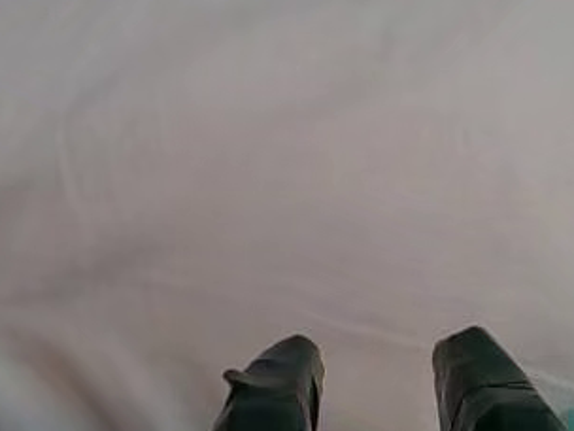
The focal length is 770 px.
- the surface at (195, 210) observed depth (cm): 18
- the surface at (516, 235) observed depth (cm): 17
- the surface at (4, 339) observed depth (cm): 18
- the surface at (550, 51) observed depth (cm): 21
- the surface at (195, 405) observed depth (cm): 18
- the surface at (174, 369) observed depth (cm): 18
